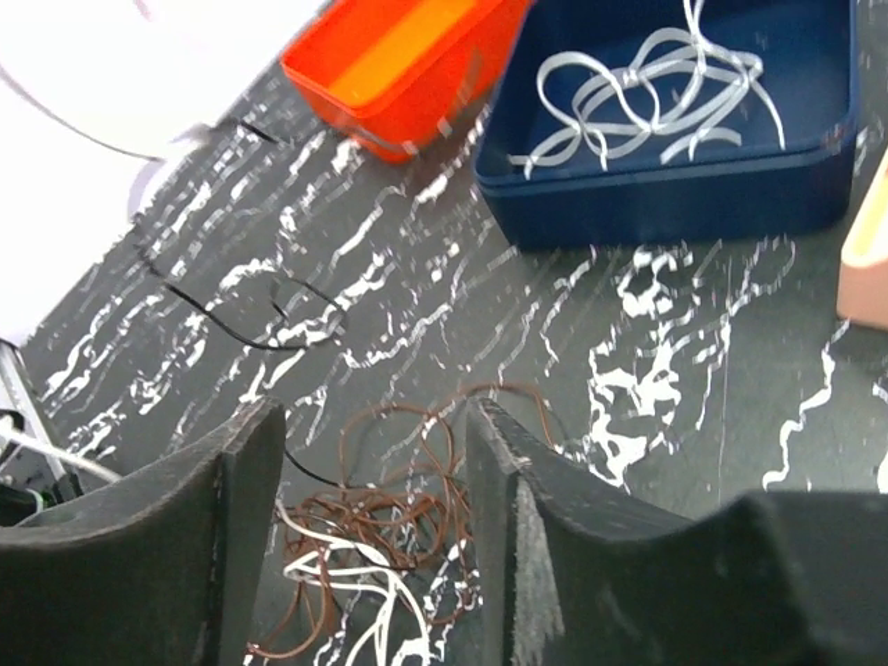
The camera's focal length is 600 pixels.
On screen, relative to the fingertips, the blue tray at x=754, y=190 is higher.
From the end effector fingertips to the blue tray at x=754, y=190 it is 233mm.
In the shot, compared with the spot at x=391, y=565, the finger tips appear higher.
